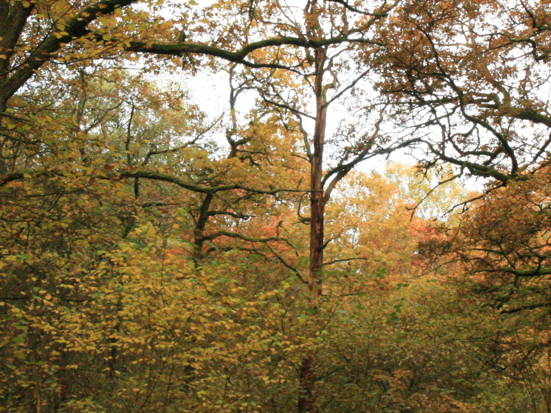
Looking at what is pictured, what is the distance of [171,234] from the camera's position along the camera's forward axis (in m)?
13.7

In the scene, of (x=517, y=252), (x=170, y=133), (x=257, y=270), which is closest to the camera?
(x=517, y=252)

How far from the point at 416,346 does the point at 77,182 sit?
7.00 meters

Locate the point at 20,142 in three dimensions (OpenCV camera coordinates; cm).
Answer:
(-308, -79, 831)

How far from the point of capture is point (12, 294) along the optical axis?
9.49 m

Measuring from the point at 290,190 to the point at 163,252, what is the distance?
10.9ft

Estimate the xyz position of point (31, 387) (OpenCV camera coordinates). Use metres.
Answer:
(-2.79, 2.07, 7.94)

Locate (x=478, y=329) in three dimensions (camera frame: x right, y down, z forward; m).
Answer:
(3.72, 2.24, 12.13)

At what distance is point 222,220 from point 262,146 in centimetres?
342

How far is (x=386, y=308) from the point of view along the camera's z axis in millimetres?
11647

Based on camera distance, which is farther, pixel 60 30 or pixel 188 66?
pixel 188 66

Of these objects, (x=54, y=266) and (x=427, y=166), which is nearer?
(x=54, y=266)

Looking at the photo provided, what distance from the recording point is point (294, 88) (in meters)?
14.8

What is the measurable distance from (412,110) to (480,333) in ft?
13.8

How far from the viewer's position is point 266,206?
16.6 metres

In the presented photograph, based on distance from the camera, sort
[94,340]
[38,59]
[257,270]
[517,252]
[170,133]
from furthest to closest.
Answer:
[170,133] > [257,270] > [517,252] > [94,340] > [38,59]

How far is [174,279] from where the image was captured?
8477 millimetres

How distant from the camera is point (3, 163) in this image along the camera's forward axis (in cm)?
1350

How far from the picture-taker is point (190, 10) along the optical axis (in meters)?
9.88

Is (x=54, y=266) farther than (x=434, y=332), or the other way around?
(x=434, y=332)

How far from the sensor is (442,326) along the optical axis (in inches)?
458

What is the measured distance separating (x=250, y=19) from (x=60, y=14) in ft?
11.8

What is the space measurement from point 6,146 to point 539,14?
33.4ft
